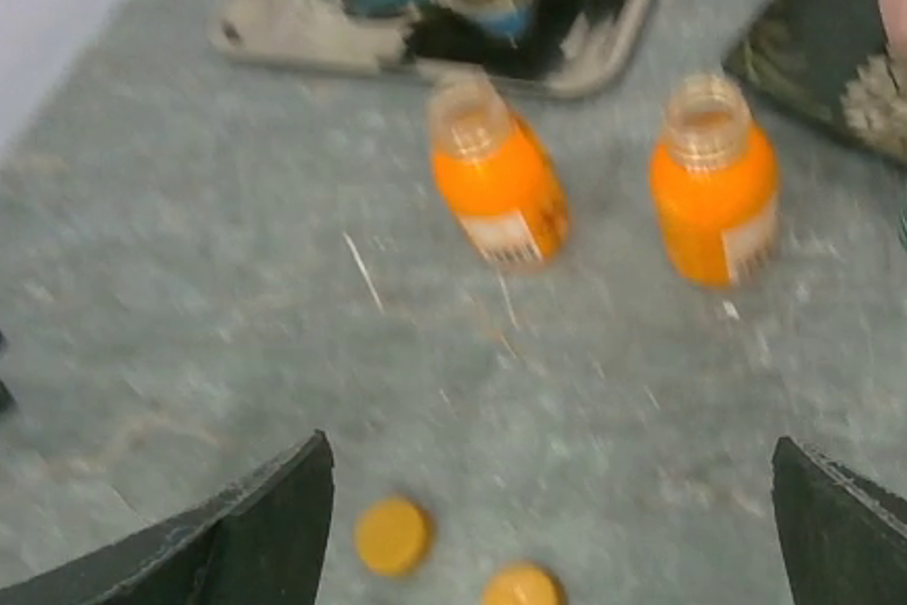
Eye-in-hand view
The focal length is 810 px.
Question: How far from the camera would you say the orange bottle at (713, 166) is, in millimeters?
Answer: 375

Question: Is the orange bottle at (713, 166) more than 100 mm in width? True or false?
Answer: False

